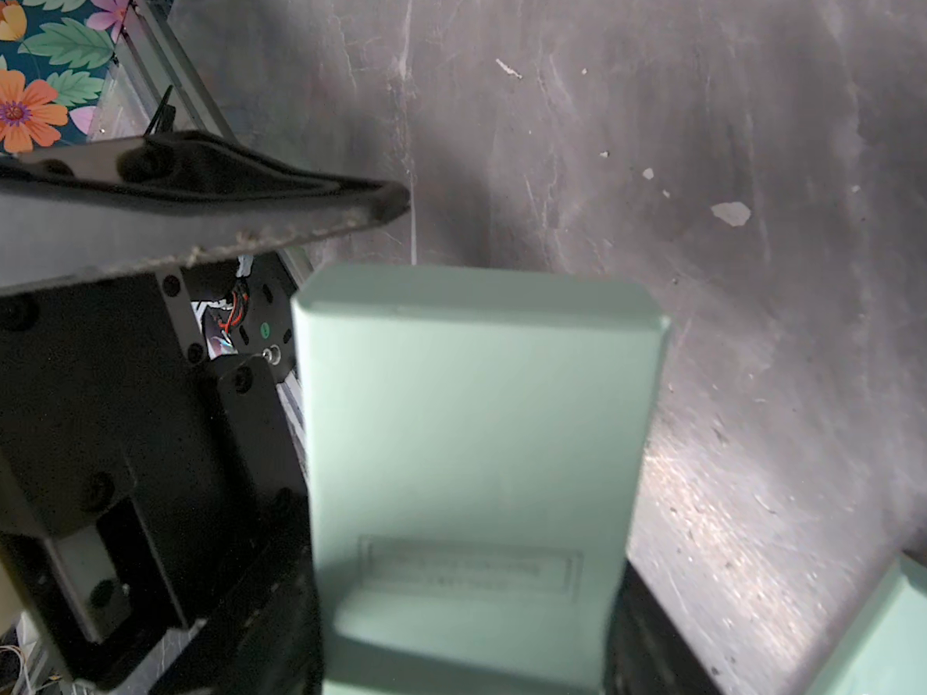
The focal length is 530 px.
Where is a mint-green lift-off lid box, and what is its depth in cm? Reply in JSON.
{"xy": [478, 378], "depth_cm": 8.0}
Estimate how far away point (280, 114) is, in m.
0.380
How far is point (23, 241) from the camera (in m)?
0.088
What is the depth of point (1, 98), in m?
0.520
